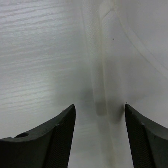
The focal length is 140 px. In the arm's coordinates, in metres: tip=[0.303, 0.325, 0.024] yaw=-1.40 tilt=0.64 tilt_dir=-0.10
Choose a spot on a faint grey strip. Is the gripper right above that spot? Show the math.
Faint grey strip: pixel (101, 104)
Where the gripper would land: (97, 103)
Offset right in the image: about 0.005 m
Offset up in the image: about -0.002 m
Image right, in the arm's axes = (cos(yaw), sin(yaw)) = (cos(-1.40), sin(-1.40)) = (0.170, -0.985)
Image up, in the arm's axes = (-sin(yaw), cos(yaw)) = (0.985, 0.170)
Move = offset right * image right + offset up * image up = 0.005 * (0.170, -0.985) + (-0.002) * (0.985, 0.170) = (-0.001, -0.005) m
Goal = tip + move = (0.303, 0.325) + (-0.001, -0.005) = (0.302, 0.320) m
Distance to move = sqrt((-0.001)^2 + (-0.005)^2) = 0.005 m
Lined up (within 0.02 m)? 0.005 < 0.02, so yes
